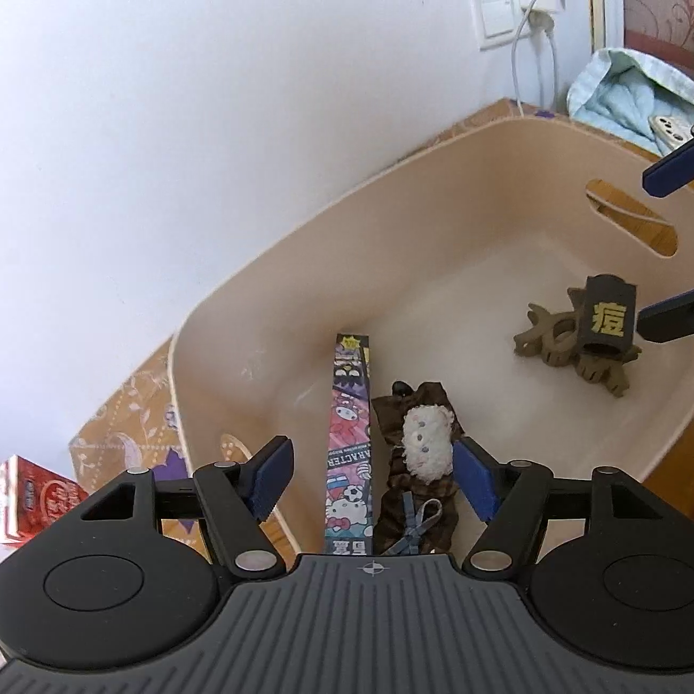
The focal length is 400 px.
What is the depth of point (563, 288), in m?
0.271
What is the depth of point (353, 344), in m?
0.271
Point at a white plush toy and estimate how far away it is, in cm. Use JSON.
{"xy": [427, 427], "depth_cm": 22.2}
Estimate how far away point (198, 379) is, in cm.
21.9
